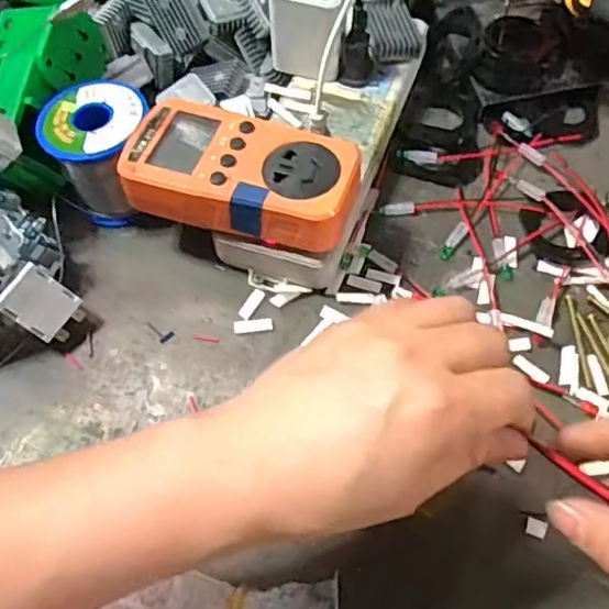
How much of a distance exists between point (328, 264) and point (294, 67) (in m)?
0.16

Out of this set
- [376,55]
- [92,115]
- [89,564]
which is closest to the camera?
[89,564]

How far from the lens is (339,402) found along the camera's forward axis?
21.5 centimetres

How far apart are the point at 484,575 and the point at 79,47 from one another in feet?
1.26

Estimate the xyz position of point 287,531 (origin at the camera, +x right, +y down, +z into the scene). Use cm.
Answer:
(-0.5, 7.3, 20.6)

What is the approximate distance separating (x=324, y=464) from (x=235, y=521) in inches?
1.32

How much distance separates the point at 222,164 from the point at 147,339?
0.11 metres

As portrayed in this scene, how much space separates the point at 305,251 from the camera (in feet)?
1.17

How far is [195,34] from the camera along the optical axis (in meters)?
0.46

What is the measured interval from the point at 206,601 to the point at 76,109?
0.934ft

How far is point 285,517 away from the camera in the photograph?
0.20m

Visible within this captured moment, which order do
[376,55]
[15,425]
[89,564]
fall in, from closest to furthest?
[89,564]
[15,425]
[376,55]

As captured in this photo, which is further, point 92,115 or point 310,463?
point 92,115

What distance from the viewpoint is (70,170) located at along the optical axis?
0.39m

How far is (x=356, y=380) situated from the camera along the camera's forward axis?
0.22m

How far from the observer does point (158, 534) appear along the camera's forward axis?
0.20 m

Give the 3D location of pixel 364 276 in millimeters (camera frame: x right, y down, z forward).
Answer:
(36, -17, 387)

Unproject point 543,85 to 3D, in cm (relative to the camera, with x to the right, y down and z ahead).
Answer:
(16.6, -15.2, 44.5)

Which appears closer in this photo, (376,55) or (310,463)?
(310,463)

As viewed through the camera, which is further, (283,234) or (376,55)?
(376,55)

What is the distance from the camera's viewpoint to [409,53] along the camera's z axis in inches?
17.16

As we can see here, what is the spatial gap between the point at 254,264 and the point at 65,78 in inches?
6.80

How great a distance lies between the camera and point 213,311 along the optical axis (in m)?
0.38
